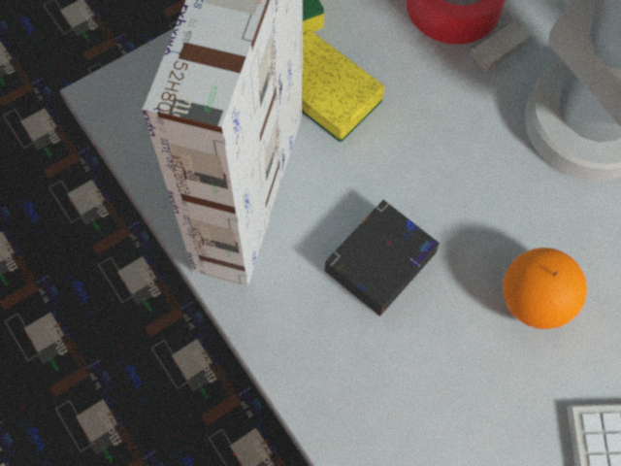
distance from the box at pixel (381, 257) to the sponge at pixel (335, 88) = 20 centimetres
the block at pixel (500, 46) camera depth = 100 centimetres
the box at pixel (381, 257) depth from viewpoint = 88 centimetres
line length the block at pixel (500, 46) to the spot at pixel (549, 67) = 6 centimetres
